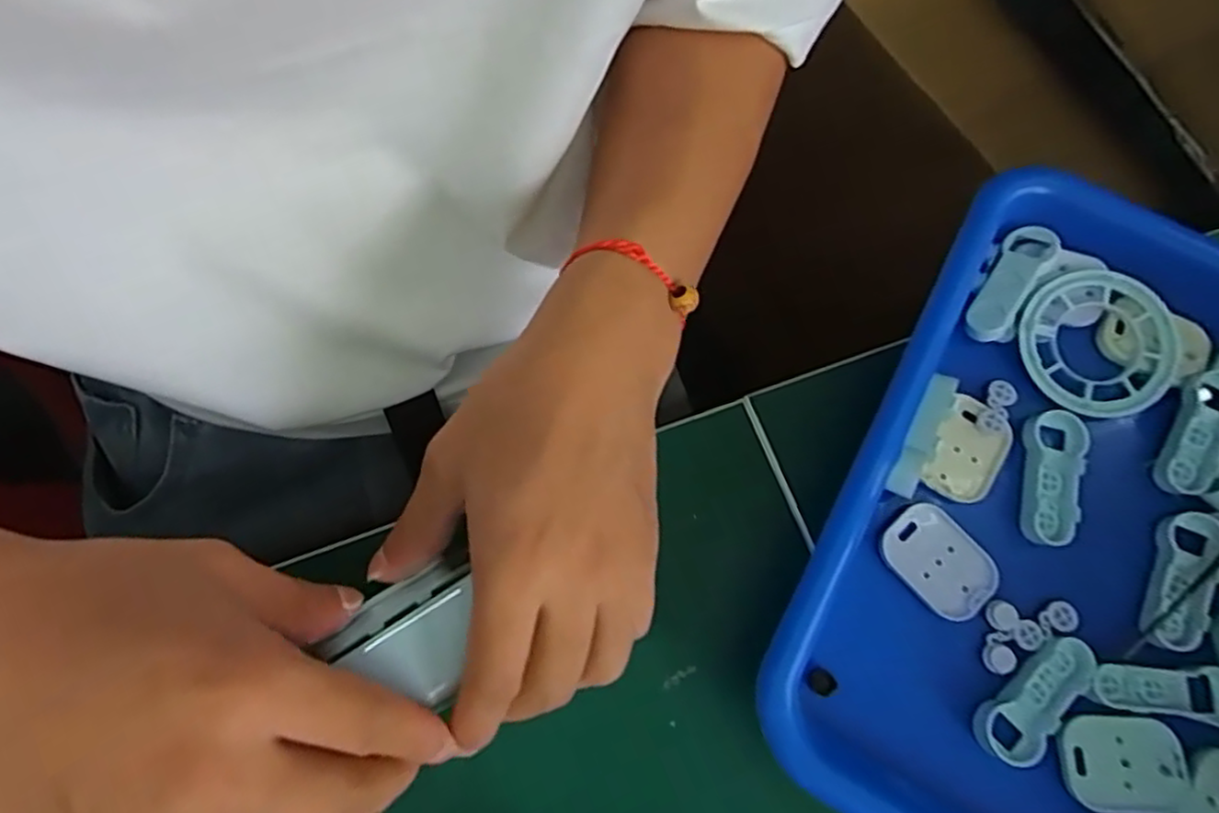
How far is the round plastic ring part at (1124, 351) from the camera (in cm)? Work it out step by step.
Edges: (1017, 342), (1181, 342)
Physical size ≈ 6.3 cm
Apparent size = 1181 - 1017 = 164 px
Focal length ≈ 690 px
Distance = focal length · physical size / apparent size = 690 · 6.3 / 164 = 26.5 cm
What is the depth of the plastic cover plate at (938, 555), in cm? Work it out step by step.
Edges: (895, 518), (984, 606)
Physical size ≈ 4.6 cm
Apparent size = √((984 - 895)² + (606 - 518)²) = 125 px
Distance = focal length · physical size / apparent size = 690 · 4.6 / 125 = 25.4 cm
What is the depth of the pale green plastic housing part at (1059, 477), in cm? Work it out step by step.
Edges: (1057, 409), (1052, 546)
Physical size ≈ 5.2 cm
Apparent size = √((1057 - 1052)² + (546 - 409)²) = 137 px
Distance = focal length · physical size / apparent size = 690 · 5.2 / 137 = 26.2 cm
